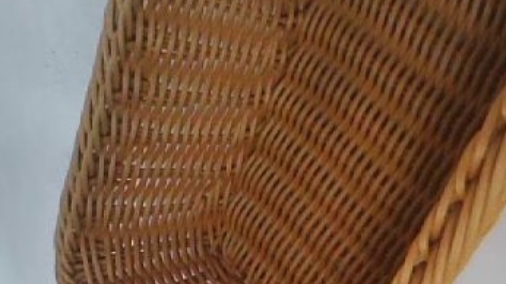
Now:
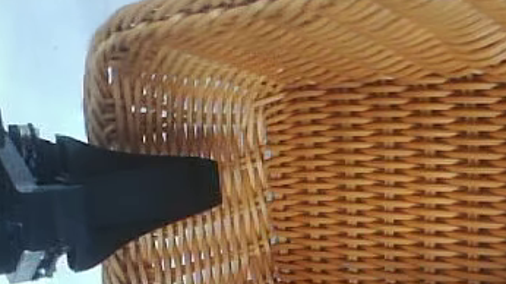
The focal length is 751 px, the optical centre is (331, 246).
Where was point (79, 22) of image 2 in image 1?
[80, 24]
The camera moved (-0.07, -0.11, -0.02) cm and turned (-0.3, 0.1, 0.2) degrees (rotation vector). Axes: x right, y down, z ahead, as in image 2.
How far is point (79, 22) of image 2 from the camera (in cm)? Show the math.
Match in image 1: (80, 24)
Lens distortion: small
Without the rotation = (80, 24) rotated by (0.3, -0.1, -0.2) degrees = (77, 20)
Shift in x = 77 - 79 = -2 px, too small to triangulate
Depth by eye ≈ 47.2 cm
